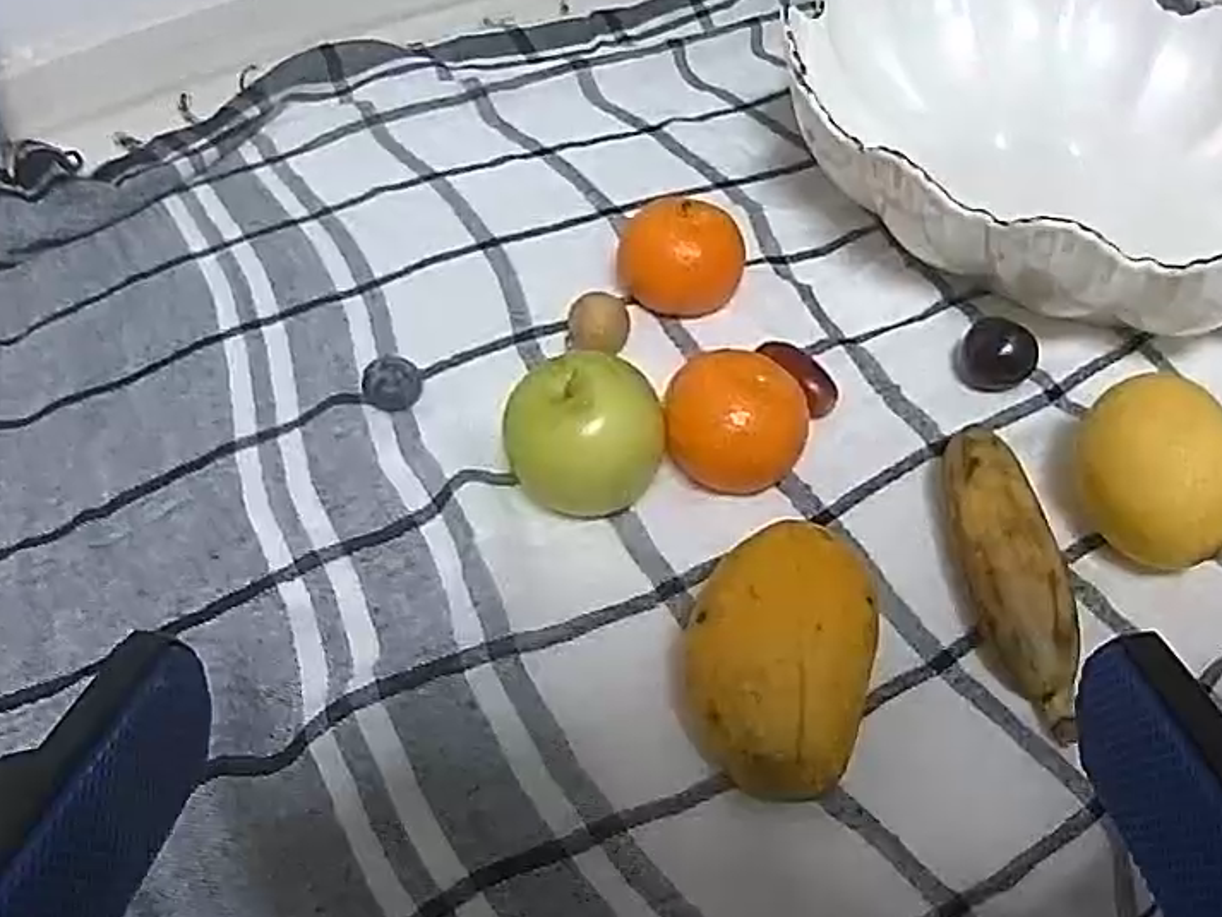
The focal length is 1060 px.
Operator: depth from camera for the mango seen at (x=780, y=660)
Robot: 250 mm.
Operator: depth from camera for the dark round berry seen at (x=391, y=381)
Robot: 358 mm.
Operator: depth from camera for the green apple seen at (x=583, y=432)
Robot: 303 mm.
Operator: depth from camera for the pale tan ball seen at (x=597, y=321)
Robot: 374 mm.
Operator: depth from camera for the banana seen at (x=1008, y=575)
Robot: 277 mm.
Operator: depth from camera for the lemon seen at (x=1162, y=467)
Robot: 281 mm.
